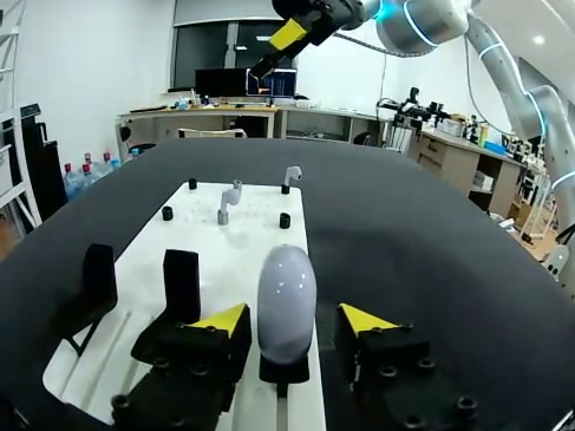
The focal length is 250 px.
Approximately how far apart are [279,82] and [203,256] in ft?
8.689

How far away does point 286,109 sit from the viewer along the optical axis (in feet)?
7.385

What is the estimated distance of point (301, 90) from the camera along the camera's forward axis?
2.608 meters

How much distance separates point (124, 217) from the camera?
243mm

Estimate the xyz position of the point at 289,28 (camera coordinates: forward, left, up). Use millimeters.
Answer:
(227, -2, 214)

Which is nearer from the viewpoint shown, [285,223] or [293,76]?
[285,223]

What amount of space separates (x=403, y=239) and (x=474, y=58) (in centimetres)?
366.8

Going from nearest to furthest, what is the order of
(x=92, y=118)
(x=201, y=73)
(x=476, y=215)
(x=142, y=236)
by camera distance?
1. (x=142, y=236)
2. (x=476, y=215)
3. (x=92, y=118)
4. (x=201, y=73)

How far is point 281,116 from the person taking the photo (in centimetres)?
241.3

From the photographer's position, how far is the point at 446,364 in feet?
0.371

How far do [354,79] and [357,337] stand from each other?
3.034m

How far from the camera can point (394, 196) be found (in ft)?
1.155

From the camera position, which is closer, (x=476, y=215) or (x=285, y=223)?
(x=285, y=223)

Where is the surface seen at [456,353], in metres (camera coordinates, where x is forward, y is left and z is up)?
(0.119, -0.112, -0.093)

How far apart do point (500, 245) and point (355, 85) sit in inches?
111.87

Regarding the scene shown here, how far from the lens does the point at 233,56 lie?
2521 mm

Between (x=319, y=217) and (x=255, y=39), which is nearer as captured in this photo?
(x=319, y=217)

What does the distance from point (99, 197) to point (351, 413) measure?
1.247 ft

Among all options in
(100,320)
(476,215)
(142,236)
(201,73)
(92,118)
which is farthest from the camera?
(201,73)

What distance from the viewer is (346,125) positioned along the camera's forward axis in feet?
8.458

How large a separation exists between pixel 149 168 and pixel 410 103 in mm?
2023

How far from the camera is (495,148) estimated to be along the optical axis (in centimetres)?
166.5

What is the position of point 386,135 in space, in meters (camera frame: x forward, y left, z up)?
(2.393, -1.048, 0.851)
